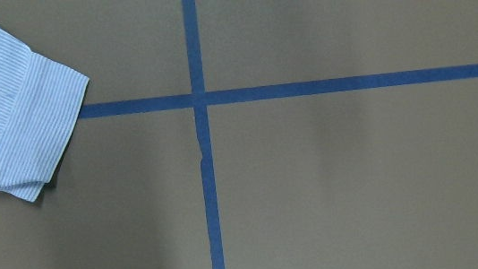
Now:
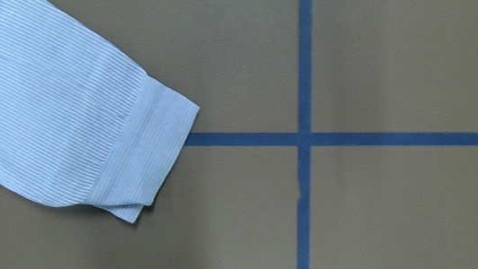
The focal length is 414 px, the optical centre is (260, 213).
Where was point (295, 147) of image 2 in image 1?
[192, 108]
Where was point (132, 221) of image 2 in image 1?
[33, 199]
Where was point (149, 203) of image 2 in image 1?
[48, 180]
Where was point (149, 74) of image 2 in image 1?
[33, 50]
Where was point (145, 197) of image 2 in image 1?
[42, 174]
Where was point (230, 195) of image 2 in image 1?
[131, 164]
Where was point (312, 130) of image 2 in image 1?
[207, 89]
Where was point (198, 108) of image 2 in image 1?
[87, 78]
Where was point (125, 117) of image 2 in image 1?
[14, 95]
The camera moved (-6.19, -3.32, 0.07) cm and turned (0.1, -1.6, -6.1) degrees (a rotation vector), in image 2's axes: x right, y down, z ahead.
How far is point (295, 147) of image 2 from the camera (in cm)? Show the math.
In image 1: (192, 108)
Lens distortion: small
Without the rotation = (192, 108) rotated by (-0.1, 1.6, 6.1) degrees = (215, 103)
Parallax in x = 215 − 295 = -80 px
Pixels from centre = 215 − 260 = -45 px
Depth = (focal length × move right − pixels from centre × move ahead) ÷ parallax = (414 × (-6.19) − (-45) × 0.07) ÷ (-80) = (-2562.66 − (-3.15)) ÷ (-80) = -2559.51 ÷ (-80) = 32.0 cm
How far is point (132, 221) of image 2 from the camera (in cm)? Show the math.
In image 1: (33, 199)
Lens distortion: small
Without the rotation = (33, 199) rotated by (-0.1, 1.6, 6.1) degrees = (50, 177)
Parallax in x = 50 − 132 = -82 px
Pixels from centre = 50 − 260 = -210 px
Depth = (focal length × move right − pixels from centre × move ahead) ÷ parallax = (414 × (-6.19) − (-210) × 0.07) ÷ (-82) = (-2562.66 − (-14.7)) ÷ (-82) = -2547.96 ÷ (-82) = 31.1 cm
